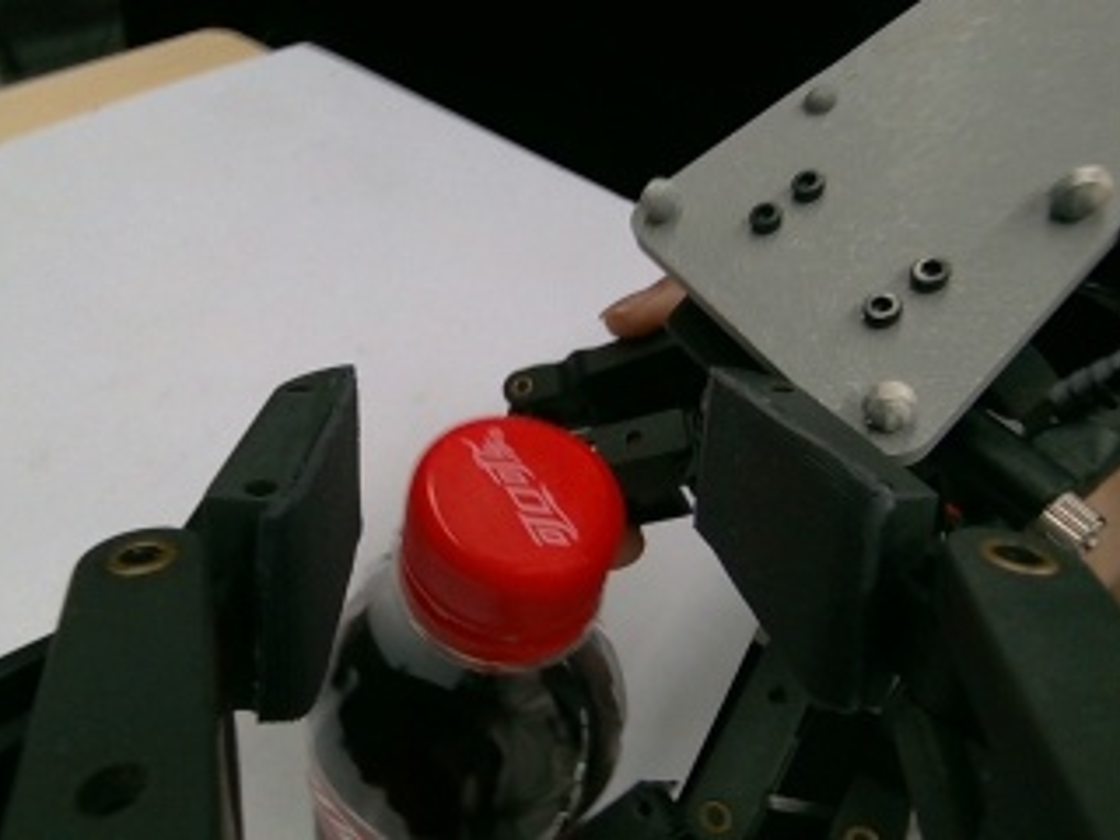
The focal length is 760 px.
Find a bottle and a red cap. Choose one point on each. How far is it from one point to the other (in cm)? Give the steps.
Bottle: at (467, 719), depth ≈ 12.0 cm
Red cap: at (512, 530), depth ≈ 10.0 cm
Gap across the image ≈ 3.4 cm
Depth gap = 12.0 - 10.0 = 2.0 cm
Total distance = sqrt(gap across the image^2 + depth gap^2) = sqrt(3.4^2 + 2.0^2) = 3.9 cm
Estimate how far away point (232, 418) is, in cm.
34.7
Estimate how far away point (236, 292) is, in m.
0.403
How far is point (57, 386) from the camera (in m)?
0.342
